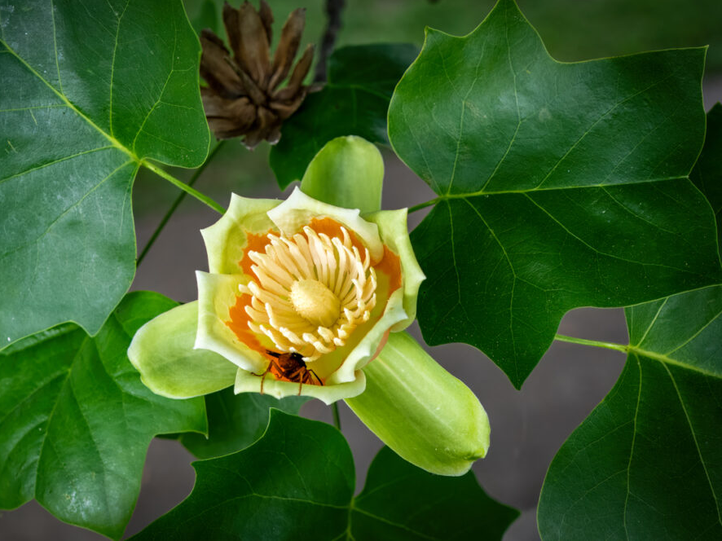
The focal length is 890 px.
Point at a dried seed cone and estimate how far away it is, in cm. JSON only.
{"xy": [253, 74], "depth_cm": 28.5}
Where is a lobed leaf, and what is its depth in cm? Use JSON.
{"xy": [323, 494], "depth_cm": 25.4}
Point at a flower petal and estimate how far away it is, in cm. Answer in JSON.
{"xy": [420, 410], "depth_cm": 22.2}
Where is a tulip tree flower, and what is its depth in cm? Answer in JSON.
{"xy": [318, 314], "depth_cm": 23.0}
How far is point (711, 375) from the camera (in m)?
0.249
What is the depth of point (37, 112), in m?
0.240
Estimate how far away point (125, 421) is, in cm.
25.5
